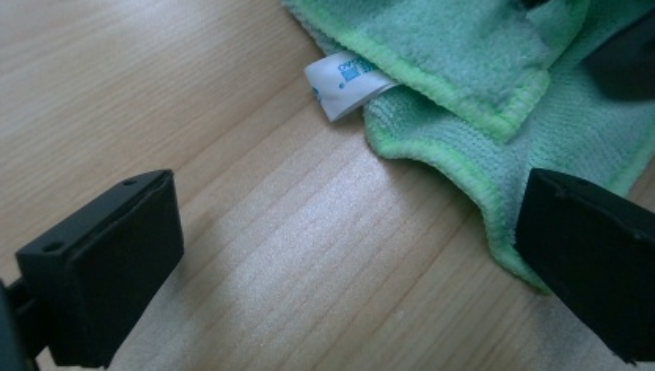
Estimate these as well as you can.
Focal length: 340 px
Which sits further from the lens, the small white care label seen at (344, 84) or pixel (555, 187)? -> That would be the small white care label seen at (344, 84).
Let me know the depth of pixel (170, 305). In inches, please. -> About 3.7 in from the camera.
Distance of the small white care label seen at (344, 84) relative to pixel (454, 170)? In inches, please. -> Around 1.7 in, point to point.
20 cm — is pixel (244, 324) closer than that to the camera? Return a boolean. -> true
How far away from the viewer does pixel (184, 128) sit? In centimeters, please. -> Maybe 11.7 cm.
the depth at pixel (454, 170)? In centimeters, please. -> I'd estimate 9.3 cm.
